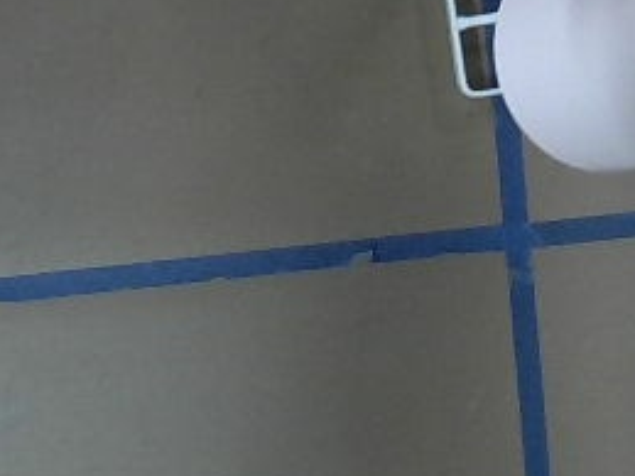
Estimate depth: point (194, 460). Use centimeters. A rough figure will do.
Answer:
About 45 cm
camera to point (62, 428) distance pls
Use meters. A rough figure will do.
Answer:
About 0.45 m
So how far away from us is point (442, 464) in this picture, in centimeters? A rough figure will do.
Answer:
About 45 cm
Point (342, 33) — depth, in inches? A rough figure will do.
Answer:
About 17 in
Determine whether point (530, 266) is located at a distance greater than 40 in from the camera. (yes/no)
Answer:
No
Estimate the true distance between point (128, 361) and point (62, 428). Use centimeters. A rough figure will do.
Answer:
About 4 cm
